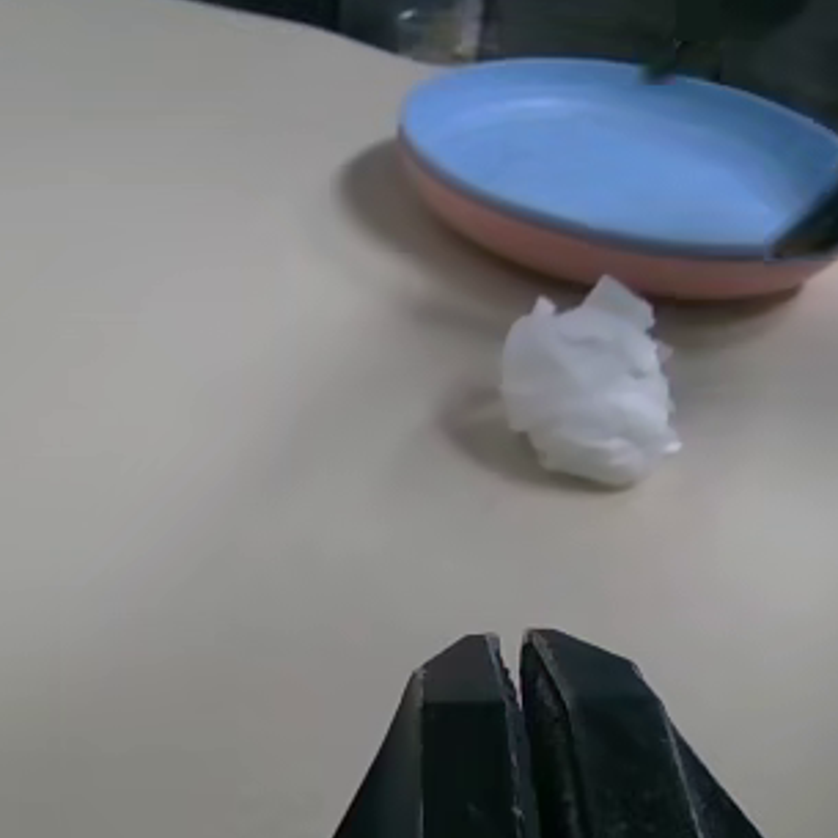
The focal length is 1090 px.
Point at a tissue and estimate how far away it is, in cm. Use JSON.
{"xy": [586, 388], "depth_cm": 28.9}
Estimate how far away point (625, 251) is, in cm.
36.4
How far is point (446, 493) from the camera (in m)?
0.291
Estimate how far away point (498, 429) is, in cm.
31.6
